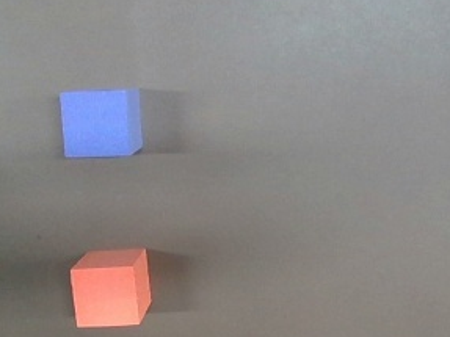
Question: Distance between the purple block @ (101, 121) and the orange block @ (110, 287) please
1: 0.16 meters
2: 0.25 meters
3: 0.38 meters
4: 0.58 meters
Answer: 1

Question: What's the grasp width for the orange block @ (110, 287)?
1: 0.08 meters
2: 0.05 meters
Answer: 1

Question: From where this photo was taken, how far away is the orange block @ (110, 287)?
1: 0.94 meters
2: 0.58 meters
Answer: 2

